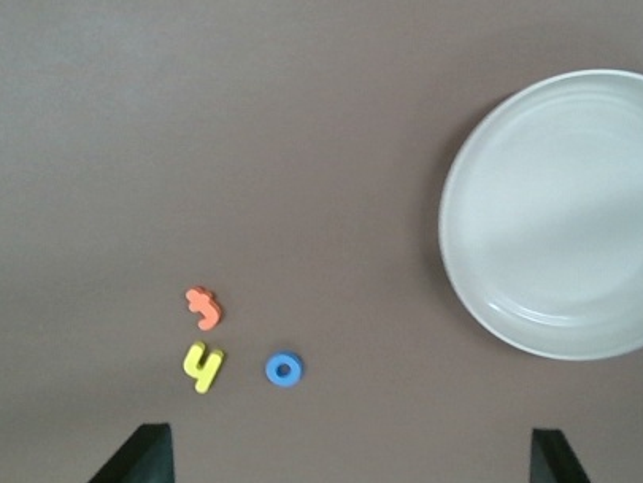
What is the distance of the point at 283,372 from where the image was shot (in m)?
0.461

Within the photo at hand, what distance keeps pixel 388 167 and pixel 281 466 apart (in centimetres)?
24.4

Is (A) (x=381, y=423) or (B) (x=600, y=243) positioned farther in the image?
(A) (x=381, y=423)

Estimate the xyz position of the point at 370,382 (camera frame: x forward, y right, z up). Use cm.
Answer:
(45.6, 3.7, -10.3)

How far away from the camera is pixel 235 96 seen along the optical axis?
1.339 ft

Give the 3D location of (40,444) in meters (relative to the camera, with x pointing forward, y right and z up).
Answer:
(0.495, -0.210, -0.152)

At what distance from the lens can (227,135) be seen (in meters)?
0.416

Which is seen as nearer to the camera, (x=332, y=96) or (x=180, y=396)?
(x=332, y=96)

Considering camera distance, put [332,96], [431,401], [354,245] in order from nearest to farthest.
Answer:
[332,96], [354,245], [431,401]

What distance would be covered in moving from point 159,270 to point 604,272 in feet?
1.025

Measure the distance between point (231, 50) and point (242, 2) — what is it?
30 mm

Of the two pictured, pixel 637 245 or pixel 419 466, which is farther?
pixel 419 466

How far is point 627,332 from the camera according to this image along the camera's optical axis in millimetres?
413

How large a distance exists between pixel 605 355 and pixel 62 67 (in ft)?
1.349

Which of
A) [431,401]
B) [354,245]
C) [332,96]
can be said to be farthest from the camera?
[431,401]

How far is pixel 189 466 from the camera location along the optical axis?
490 millimetres

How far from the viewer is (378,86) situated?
1.302 feet

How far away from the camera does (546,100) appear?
0.380 meters

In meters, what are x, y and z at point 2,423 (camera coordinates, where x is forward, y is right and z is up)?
(0.493, -0.236, -0.135)

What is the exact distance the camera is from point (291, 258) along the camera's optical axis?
43.5cm

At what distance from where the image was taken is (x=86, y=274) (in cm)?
45.3

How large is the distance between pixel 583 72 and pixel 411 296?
18.9 centimetres

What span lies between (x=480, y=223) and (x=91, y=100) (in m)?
0.270
